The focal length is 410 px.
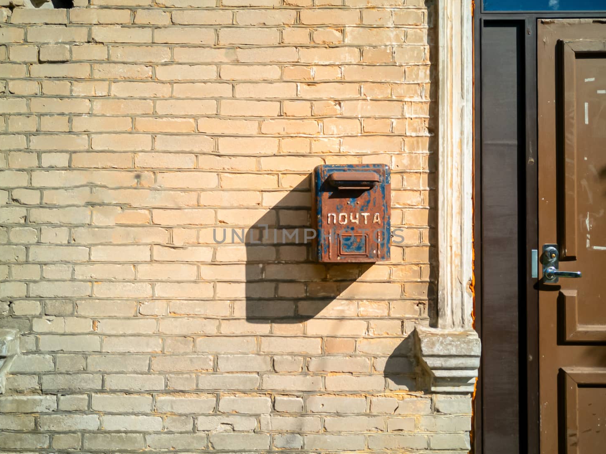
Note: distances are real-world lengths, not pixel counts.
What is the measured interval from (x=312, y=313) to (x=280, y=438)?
0.65m

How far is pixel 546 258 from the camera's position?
7.22ft

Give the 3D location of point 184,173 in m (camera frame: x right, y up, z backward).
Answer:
(-0.61, 0.27, -2.11)

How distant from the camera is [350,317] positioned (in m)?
2.07

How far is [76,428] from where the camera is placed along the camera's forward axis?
206cm

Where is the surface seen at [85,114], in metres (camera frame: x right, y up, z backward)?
(-1.12, 0.58, -2.13)

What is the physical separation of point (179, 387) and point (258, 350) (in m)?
0.44

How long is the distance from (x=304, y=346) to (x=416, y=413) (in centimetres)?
65

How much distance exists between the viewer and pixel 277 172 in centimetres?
210

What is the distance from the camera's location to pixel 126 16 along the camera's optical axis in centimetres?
213

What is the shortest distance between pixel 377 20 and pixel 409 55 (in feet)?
0.79

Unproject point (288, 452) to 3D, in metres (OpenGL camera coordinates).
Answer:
(-0.07, -1.13, -2.04)

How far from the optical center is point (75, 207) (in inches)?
83.3

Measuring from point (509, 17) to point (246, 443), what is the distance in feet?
8.71

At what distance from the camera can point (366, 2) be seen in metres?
2.10

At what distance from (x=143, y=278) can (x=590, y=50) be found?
2.65 metres

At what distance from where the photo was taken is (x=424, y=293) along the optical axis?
6.80ft

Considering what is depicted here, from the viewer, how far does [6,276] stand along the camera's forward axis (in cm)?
211
